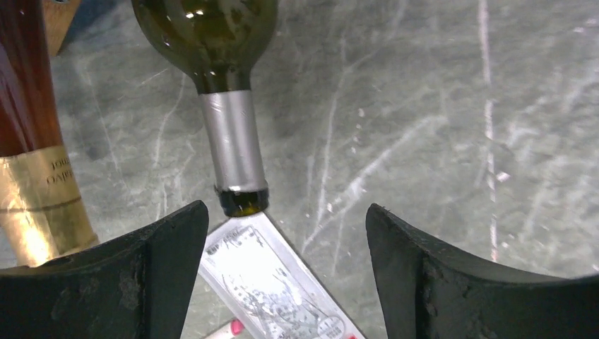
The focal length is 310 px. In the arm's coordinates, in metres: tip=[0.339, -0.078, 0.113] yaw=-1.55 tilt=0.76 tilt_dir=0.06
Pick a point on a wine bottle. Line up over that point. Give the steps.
Wine bottle: at (229, 141)
Where the gripper would land: (296, 175)
Offset right in the image ≈ -0.032 m
Offset up in the image ≈ 0.031 m
Image right, in the arm's axes = (cos(yaw), sin(yaw)) = (cos(-1.55), sin(-1.55)) = (0.021, -1.000)
Image up, in the arm's axes = (-sin(yaw), cos(yaw)) = (1.000, 0.021)
Move = offset right × image right + offset up × image up = -0.032 × (0.021, -1.000) + 0.031 × (1.000, 0.021) = (0.030, 0.033) m
Target = tip + move = (0.339, -0.078) + (0.030, 0.033) = (0.369, -0.045) m
Distance to move = √(0.030² + 0.033²) = 0.045 m
Lined up to begin with (within 0.02 m)? 0.045 ≥ 0.02, so no
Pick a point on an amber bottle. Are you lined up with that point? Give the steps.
Amber bottle: at (28, 141)
Where the gripper would land: (296, 175)
Offset right in the image ≈ -0.098 m
Offset up in the image ≈ 0.032 m
Image right, in the arm's axes = (cos(yaw), sin(yaw)) = (cos(-1.55), sin(-1.55)) = (0.021, -1.000)
Image up, in the arm's axes = (-sin(yaw), cos(yaw)) = (1.000, 0.021)
Move = offset right × image right + offset up × image up = -0.098 × (0.021, -1.000) + 0.032 × (1.000, 0.021) = (0.030, 0.099) m
Target = tip + move = (0.339, -0.078) + (0.030, 0.099) = (0.369, 0.021) m
Distance to move = √(0.030² + 0.099²) = 0.103 m
Lined up (within 0.02 m)? 0.103 ≥ 0.02, so no
